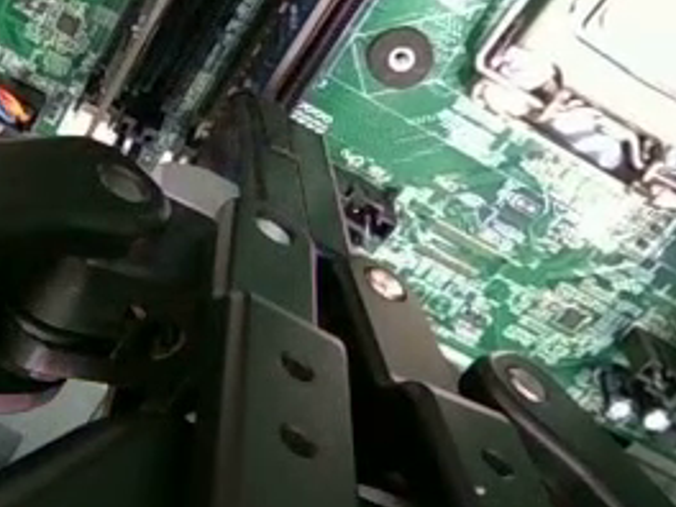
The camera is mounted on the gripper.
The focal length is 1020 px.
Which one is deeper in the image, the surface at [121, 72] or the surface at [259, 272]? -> the surface at [121, 72]
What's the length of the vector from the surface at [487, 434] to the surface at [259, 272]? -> about 3 cm
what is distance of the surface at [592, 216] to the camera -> about 21 cm
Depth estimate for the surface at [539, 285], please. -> about 22 cm
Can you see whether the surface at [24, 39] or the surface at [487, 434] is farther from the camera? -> the surface at [24, 39]
